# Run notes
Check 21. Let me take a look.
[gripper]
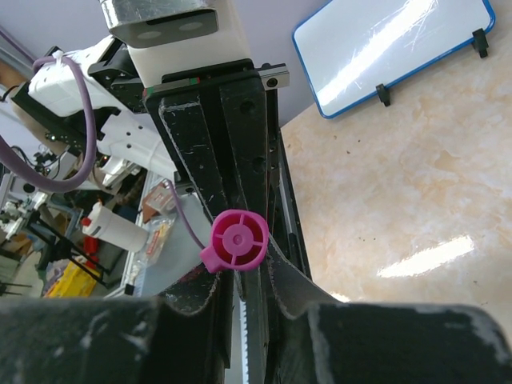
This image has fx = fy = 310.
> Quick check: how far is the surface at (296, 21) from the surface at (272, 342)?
689 mm
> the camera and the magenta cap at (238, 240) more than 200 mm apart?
no
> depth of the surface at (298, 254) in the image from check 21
524 mm
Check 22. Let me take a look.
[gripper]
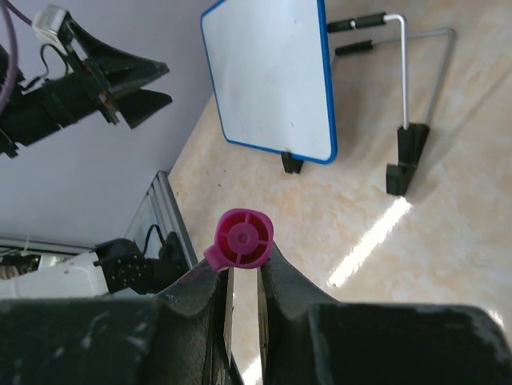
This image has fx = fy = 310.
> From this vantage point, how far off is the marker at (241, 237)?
92 mm
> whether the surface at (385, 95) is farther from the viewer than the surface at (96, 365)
yes
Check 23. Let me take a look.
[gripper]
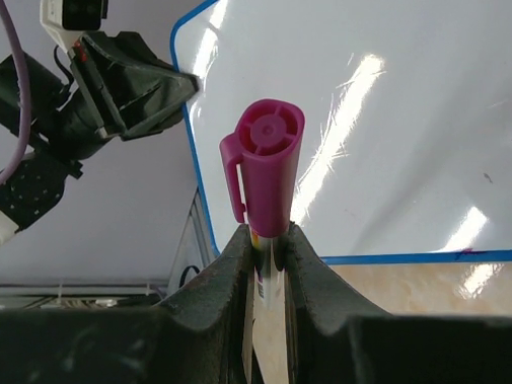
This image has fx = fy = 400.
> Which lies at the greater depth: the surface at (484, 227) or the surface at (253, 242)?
the surface at (484, 227)
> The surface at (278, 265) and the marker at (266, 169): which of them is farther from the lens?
the surface at (278, 265)
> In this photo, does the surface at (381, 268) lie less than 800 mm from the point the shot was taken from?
yes
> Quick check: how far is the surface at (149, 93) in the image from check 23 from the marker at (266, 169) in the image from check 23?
297 mm
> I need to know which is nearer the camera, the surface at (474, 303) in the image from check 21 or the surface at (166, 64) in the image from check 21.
the surface at (166, 64) in the image from check 21
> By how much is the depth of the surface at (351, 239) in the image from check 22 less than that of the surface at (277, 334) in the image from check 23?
108 mm
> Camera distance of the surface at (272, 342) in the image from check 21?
73 mm
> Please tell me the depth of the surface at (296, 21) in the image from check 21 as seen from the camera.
636 mm
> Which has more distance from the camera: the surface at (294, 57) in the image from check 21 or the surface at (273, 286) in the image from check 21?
the surface at (294, 57) in the image from check 21
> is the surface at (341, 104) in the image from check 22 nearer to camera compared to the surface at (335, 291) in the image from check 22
no
